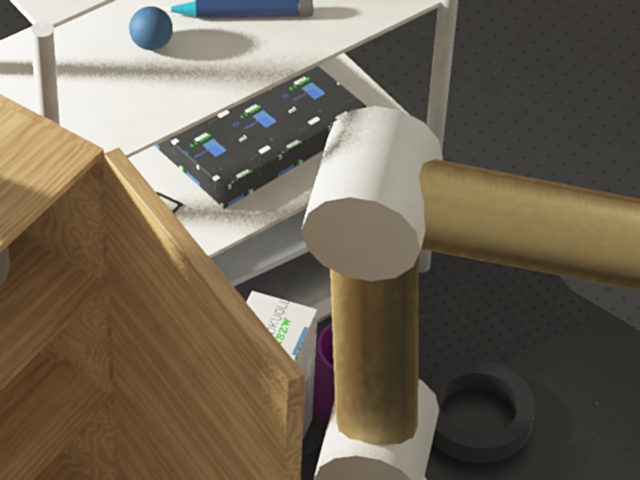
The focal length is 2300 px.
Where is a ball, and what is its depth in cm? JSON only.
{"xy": [150, 28], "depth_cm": 202.8}
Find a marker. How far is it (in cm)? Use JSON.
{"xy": [244, 8], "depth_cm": 207.8}
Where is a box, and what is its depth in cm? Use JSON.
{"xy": [261, 136], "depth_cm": 220.6}
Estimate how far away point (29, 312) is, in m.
1.769
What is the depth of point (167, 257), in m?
1.658
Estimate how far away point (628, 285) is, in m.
1.850
